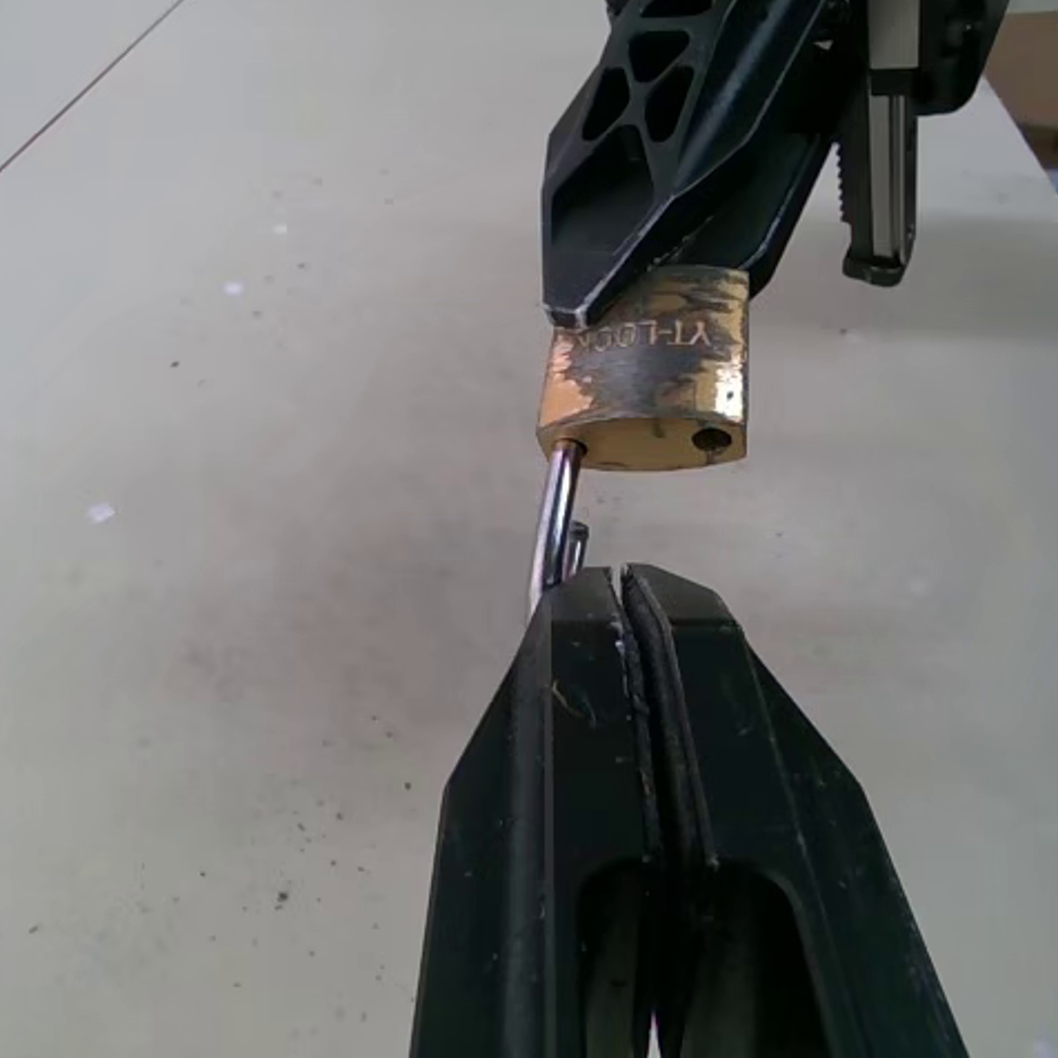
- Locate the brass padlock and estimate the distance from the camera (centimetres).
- x=643, y=398, 10.2 cm
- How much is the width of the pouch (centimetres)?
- can't see any pouch
